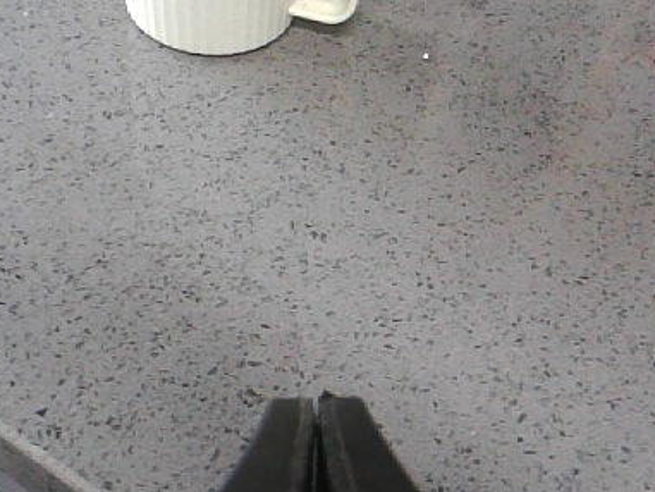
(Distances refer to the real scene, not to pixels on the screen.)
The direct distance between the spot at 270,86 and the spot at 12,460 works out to 18.0 cm.
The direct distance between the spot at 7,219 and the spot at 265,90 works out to 11.6 cm.
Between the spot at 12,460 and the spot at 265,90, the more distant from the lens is the spot at 265,90.
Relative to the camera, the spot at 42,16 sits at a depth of 36.5 cm.
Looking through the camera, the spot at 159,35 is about 35.7 cm away.
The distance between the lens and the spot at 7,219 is 29.5 cm.
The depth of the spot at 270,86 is 35.3 cm.
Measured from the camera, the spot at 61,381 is 25.8 cm away.
